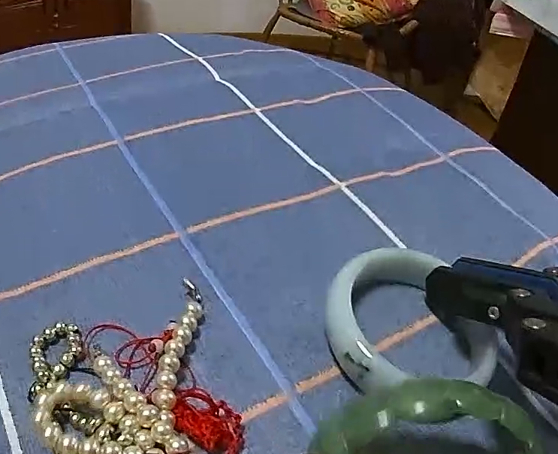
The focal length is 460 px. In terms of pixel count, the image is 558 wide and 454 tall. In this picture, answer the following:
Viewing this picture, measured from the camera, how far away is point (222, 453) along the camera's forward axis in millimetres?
129

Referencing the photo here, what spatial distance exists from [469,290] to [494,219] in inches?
3.89

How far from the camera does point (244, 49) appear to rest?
15.05 inches

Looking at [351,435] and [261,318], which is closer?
[351,435]

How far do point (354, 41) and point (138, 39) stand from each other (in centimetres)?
101.0

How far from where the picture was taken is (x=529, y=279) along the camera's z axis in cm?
16.0

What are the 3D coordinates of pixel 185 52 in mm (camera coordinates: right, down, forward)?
(-71, -148, 362)

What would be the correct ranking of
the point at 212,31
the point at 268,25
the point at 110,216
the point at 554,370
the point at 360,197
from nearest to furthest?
the point at 554,370
the point at 110,216
the point at 360,197
the point at 268,25
the point at 212,31

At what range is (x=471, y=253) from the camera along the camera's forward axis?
22.2cm

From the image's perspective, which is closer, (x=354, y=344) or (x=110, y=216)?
(x=354, y=344)

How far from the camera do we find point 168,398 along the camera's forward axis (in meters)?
0.134

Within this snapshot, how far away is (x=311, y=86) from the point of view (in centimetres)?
33.9

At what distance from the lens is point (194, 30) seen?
205.7 centimetres

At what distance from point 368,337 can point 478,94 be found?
7.779 feet

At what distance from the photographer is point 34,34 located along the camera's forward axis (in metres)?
1.410

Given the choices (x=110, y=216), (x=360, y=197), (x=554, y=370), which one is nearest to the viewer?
(x=554, y=370)

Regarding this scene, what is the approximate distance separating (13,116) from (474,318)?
289 millimetres

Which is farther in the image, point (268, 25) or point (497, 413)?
point (268, 25)

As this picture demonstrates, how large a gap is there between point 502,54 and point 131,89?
2242 millimetres

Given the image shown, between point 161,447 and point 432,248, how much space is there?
161mm

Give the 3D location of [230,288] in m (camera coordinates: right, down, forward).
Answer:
(-0.019, 0.024, 0.184)

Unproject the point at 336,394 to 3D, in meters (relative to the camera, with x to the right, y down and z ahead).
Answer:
(0.021, 0.058, 0.153)

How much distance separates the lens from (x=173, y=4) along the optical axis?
1.932 m
